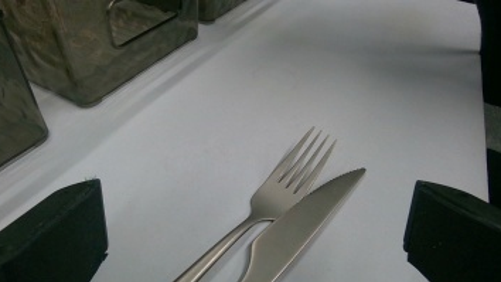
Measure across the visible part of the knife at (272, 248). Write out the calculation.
Real size: about 1.9 cm
Edge pixels: (259, 237), (289, 263)
Size in the image = sqrt((289 - 259)^2 + (263 - 237)^2) = 40 px
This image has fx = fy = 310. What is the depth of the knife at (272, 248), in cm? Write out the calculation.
Distance = focal length * real size / size in the image = 310 * 1.9 / 40 = 14.7 cm
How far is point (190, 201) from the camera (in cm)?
17.3
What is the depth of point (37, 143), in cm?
19.0
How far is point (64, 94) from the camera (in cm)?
21.9
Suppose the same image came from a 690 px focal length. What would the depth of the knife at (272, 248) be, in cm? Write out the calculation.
Distance = focal length * real size / size in the image = 690 * 1.9 / 40 = 32.8 cm
